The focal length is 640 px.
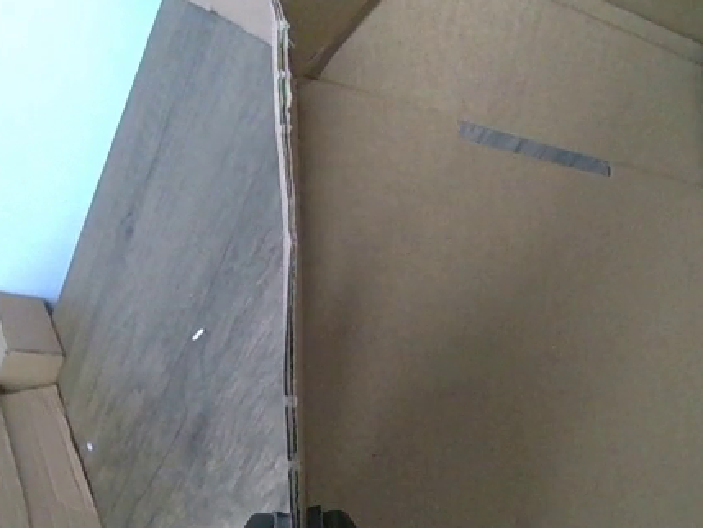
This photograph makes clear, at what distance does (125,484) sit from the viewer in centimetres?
44.3

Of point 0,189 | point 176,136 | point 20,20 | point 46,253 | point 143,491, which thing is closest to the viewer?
point 143,491

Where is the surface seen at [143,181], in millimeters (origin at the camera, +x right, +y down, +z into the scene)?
(-162, -64, 493)

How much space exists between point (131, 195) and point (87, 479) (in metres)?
0.232

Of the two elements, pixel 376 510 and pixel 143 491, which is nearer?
pixel 376 510

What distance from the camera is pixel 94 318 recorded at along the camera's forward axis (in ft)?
1.723

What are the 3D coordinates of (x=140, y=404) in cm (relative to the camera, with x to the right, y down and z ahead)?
(-15.2, 10.0, 44.4)

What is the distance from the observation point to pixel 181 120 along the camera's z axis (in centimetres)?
46.0

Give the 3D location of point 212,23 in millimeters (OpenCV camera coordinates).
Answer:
(-96, -164, 447)

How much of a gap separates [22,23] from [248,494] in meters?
0.403

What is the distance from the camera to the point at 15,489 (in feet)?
1.481

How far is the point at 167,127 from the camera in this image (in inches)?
18.68

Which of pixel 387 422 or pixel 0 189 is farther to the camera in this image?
pixel 0 189

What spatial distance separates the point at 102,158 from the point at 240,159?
0.251 meters

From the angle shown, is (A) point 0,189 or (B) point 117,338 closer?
(B) point 117,338

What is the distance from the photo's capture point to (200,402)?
386 millimetres

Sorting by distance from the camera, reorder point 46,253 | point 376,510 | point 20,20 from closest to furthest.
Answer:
point 376,510 < point 20,20 < point 46,253

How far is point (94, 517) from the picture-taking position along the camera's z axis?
465 mm

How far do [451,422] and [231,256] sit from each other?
286 mm

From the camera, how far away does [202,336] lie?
0.397 metres

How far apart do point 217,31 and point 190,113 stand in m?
0.057

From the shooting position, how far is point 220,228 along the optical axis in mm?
399
